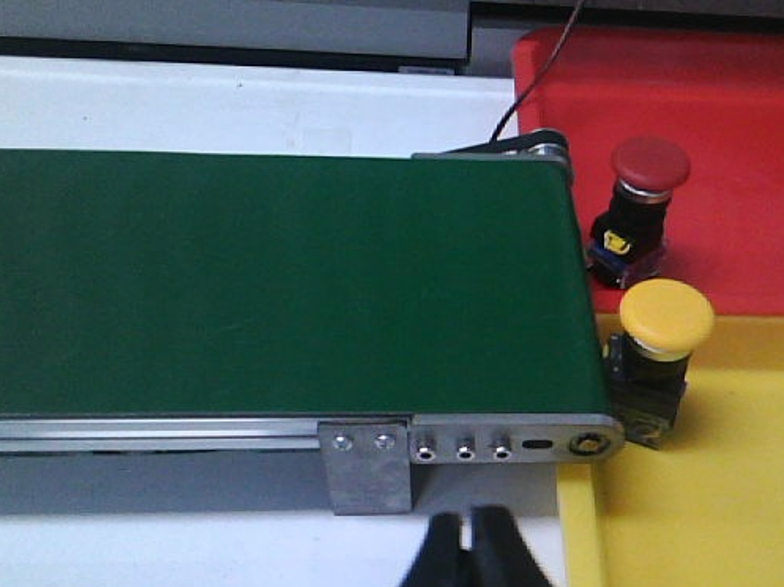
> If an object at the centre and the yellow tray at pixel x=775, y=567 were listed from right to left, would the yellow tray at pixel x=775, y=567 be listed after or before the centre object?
before
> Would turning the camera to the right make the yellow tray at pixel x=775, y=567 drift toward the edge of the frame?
no
